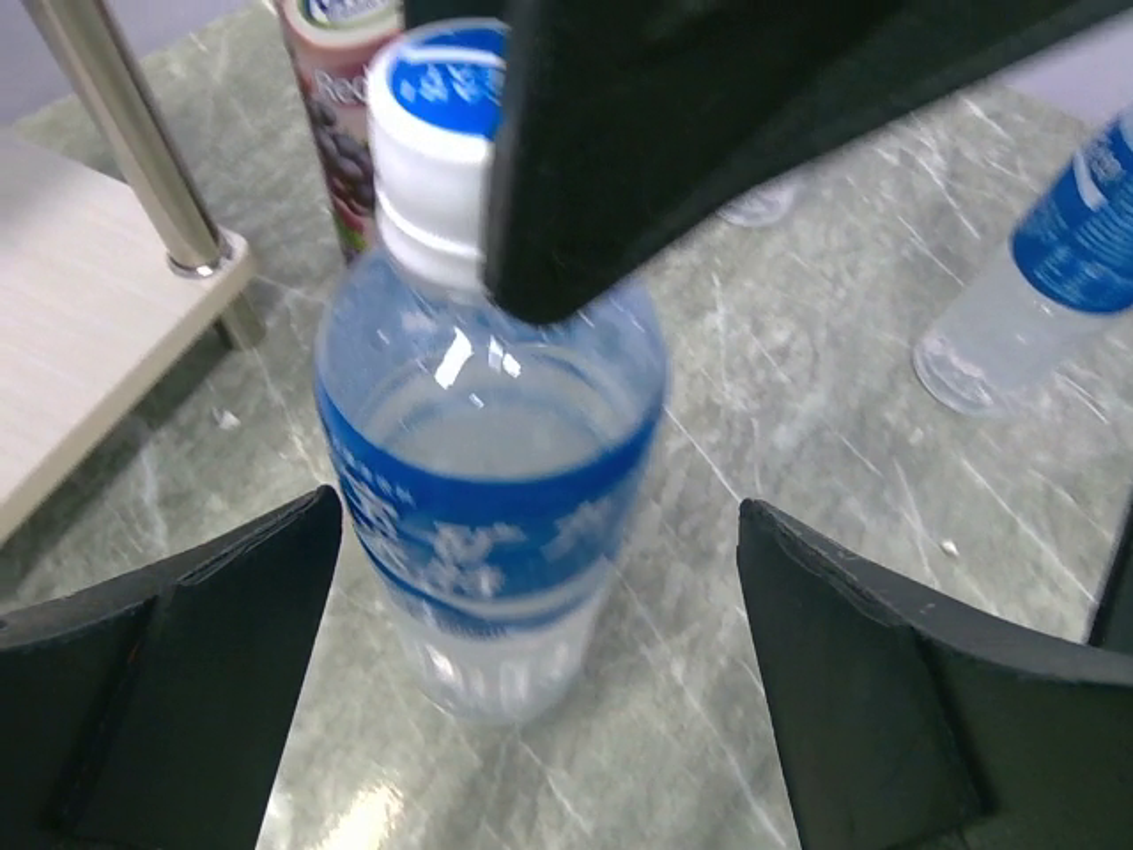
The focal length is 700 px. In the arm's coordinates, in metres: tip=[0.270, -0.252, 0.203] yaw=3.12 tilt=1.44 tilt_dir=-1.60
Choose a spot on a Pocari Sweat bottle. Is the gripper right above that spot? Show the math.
Pocari Sweat bottle: at (489, 438)
Going straight down, the gripper lands at: (536, 511)
Gap right in the picture ≈ -0.008 m
Gap up in the picture ≈ -0.010 m, ignoring height (the point only appears above the landing spot because of the viewpoint)
Picture right, in the arm's axes = (cos(yaw), sin(yaw)) = (cos(3.12), sin(3.12)) = (-1.000, 0.022)
Picture up, in the arm's axes = (-sin(yaw), cos(yaw)) = (-0.022, -1.000)
Move = gap right × picture right + gap up × picture up = -0.008 × (-1.000, 0.022) + (-0.010) × (-0.022, -1.000) = (0.008, 0.010) m
Target = tip + move = (0.270, -0.252) + (0.008, 0.010) = (0.278, -0.242) m
Length of the move = √(0.008² + 0.010²) = 0.013 m
Lined up (within 0.02 m)? 0.013 < 0.02, so yes
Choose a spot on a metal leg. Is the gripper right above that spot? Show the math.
Metal leg: at (84, 39)
Going straight down, the gripper lands at: (536, 511)
Gap right in the picture ≈ -0.161 m
Gap up in the picture ≈ 0.172 m
Picture right, in the arm's axes = (cos(yaw), sin(yaw)) = (cos(3.12), sin(3.12)) = (-1.000, 0.022)
Picture up, in the arm's axes = (-sin(yaw), cos(yaw)) = (-0.022, -1.000)
Move = gap right × picture right + gap up × picture up = -0.161 × (-1.000, 0.022) + 0.172 × (-0.022, -1.000) = (0.157, -0.176) m
Target = tip + move = (0.270, -0.252) + (0.157, -0.176) = (0.427, -0.428) m
Length of the move = √(0.157² + (-0.176)²) = 0.236 m
Lined up (within 0.02 m)? 0.236 ≥ 0.02, so no
